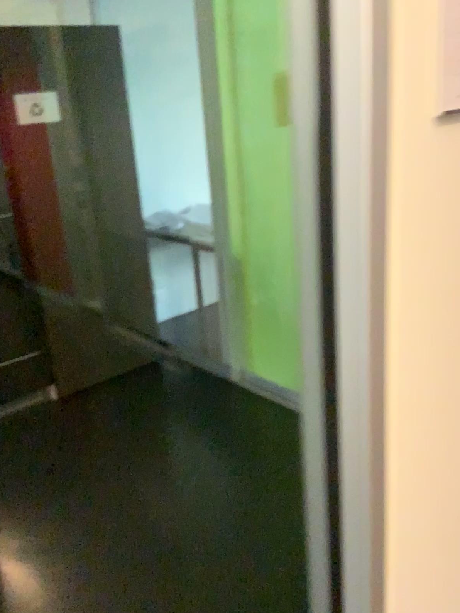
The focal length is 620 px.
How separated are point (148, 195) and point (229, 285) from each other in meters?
1.23

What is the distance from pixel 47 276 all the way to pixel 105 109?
0.93 m

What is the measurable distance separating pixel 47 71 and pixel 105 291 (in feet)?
3.85

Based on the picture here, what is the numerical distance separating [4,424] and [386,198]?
9.75 feet

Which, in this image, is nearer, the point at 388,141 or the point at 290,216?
the point at 388,141

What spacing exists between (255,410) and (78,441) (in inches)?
34.6

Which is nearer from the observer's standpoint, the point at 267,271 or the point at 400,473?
the point at 400,473

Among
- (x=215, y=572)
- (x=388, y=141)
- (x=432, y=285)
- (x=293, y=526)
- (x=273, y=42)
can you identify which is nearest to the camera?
(x=388, y=141)

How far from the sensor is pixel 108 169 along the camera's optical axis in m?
3.31

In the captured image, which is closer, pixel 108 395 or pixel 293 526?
pixel 293 526

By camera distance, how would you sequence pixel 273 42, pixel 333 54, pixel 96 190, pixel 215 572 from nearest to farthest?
pixel 333 54
pixel 215 572
pixel 273 42
pixel 96 190

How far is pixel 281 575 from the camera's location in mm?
2081

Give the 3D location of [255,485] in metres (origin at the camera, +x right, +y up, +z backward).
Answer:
(0.11, -0.74, -2.58)

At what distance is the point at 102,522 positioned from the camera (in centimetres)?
240

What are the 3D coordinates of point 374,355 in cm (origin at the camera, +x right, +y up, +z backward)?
(14, -5, -60)

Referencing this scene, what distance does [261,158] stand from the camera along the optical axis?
9.52 ft

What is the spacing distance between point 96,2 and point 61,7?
0.29 metres

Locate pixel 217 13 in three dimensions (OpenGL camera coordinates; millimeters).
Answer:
(-55, 1347, -2836)

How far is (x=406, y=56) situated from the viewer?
1.77 ft

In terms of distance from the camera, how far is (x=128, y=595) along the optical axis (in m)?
2.05

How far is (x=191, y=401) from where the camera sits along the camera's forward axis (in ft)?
10.8

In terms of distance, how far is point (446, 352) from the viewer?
703 mm

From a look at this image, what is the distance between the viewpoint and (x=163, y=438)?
2.97 metres
